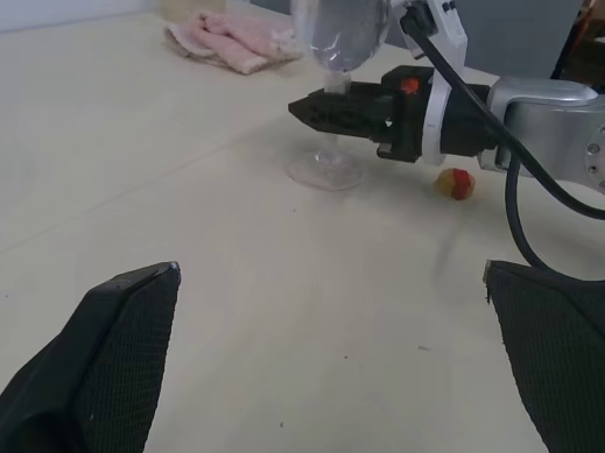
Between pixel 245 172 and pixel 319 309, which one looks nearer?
pixel 319 309

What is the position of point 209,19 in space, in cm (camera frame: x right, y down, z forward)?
(-12.0, -26.9, 59.4)

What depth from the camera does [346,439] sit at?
0.208 meters

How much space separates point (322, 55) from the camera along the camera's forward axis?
307 mm

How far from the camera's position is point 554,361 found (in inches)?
3.03

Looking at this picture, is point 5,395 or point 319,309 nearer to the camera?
point 5,395

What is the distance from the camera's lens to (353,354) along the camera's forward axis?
0.247m

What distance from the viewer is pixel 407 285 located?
293mm

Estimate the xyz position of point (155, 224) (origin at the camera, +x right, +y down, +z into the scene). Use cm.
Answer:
(-10.2, -0.2, 31.7)

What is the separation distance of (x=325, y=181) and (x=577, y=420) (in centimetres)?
31.9

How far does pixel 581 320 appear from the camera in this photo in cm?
7.2

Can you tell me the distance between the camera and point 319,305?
273mm

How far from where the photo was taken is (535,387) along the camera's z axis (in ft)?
0.269

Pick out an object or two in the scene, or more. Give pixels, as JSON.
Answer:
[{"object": "wine glass", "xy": [335, 82]}]

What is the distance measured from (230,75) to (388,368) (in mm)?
425

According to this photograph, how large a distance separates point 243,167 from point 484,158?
0.189 metres

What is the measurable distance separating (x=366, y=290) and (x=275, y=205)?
0.103m

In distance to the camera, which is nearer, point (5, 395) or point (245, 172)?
point (5, 395)
